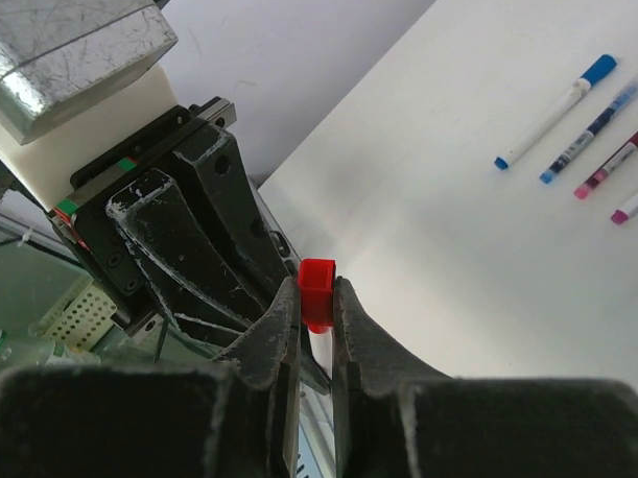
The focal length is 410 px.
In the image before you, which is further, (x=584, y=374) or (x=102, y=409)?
(x=584, y=374)

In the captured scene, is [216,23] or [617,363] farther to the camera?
[216,23]

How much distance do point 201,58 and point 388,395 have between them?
2.283 feet

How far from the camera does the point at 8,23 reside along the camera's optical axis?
8.1 cm

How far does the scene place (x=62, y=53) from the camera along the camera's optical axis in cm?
8.7

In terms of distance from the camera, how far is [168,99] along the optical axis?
0.151 metres

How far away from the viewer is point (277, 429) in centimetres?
6.1

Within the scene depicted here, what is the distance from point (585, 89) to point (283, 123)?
0.492 metres

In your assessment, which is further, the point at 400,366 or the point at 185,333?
the point at 185,333

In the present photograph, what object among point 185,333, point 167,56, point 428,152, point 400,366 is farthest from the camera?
point 167,56

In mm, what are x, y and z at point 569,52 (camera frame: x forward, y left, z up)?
(414, -259, 193)

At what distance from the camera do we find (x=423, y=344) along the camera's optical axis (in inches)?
14.42

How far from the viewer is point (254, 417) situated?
0.154 ft

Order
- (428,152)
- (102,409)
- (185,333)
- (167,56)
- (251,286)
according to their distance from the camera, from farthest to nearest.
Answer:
1. (167,56)
2. (428,152)
3. (185,333)
4. (251,286)
5. (102,409)

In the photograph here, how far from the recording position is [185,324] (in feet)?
0.621

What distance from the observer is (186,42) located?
0.618 meters

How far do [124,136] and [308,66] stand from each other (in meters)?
0.629

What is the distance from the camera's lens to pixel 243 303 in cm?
16.5

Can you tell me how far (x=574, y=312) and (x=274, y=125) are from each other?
582 millimetres

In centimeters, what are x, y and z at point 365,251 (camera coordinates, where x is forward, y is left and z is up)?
(46.5, -5.4, -1.4)

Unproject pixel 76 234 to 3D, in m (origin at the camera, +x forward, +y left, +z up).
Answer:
(0.129, 0.077, 0.002)

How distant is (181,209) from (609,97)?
40.0cm

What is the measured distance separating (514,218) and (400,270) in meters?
0.120
